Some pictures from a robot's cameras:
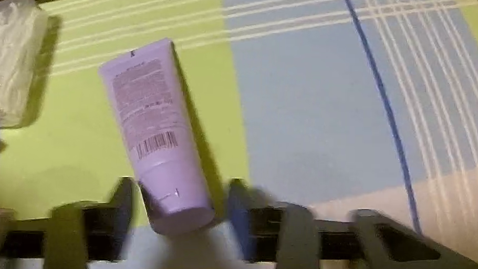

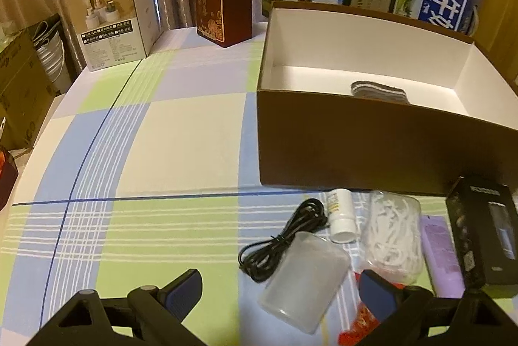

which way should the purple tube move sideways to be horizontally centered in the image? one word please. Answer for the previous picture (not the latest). right
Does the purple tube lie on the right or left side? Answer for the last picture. right
